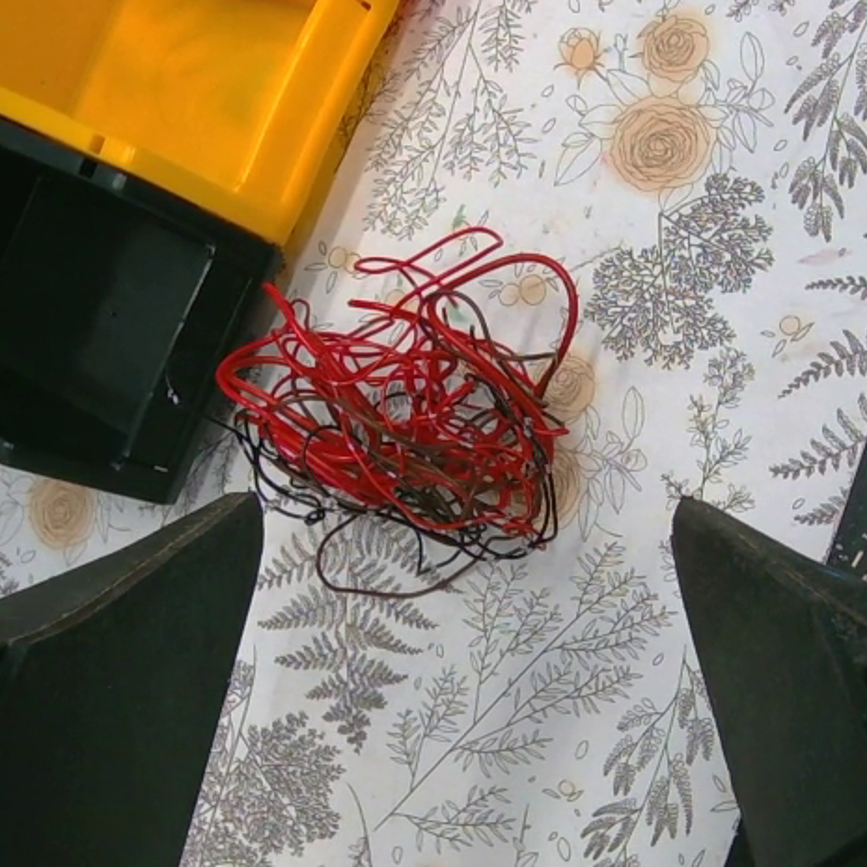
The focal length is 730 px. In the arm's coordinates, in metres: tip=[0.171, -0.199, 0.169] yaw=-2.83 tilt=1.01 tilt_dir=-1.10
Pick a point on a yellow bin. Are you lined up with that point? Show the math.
Yellow bin: pixel (209, 82)
Going straight down, the gripper lands at: (548, 513)
Error right in the image ≈ -0.169 m
Error up in the image ≈ 0.207 m
Image right, in the arm's axes = (cos(yaw), sin(yaw)) = (cos(-2.83), sin(-2.83)) = (-0.952, -0.307)
Image up, in the arm's axes = (-sin(yaw), cos(yaw)) = (0.307, -0.952)
Move = error right * image right + error up * image up = -0.169 * (-0.952, -0.307) + 0.207 * (0.307, -0.952) = (0.224, -0.145) m
Target = tip + move = (0.171, -0.199) + (0.224, -0.145) = (0.395, -0.344) m
Distance to move = sqrt(0.224^2 + (-0.145)^2) = 0.267 m
Lined up (within 0.02 m)? 0.267 >= 0.02, so no
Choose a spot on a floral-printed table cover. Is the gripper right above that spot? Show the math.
Floral-printed table cover: pixel (726, 144)
Going straight down, the gripper lands at: (548, 513)
Error right in the image ≈ 0.068 m
Error up in the image ≈ 0.145 m
Image right, in the arm's axes = (cos(yaw), sin(yaw)) = (cos(-2.83), sin(-2.83)) = (-0.952, -0.307)
Image up, in the arm's axes = (-sin(yaw), cos(yaw)) = (0.307, -0.952)
Move = error right * image right + error up * image up = 0.068 * (-0.952, -0.307) + 0.145 * (0.307, -0.952) = (-0.020, -0.159) m
Target = tip + move = (0.171, -0.199) + (-0.020, -0.159) = (0.151, -0.358) m
Distance to move = sqrt((-0.020)^2 + (-0.159)^2) = 0.160 m
Lined up (within 0.02 m)? 0.160 >= 0.02, so no
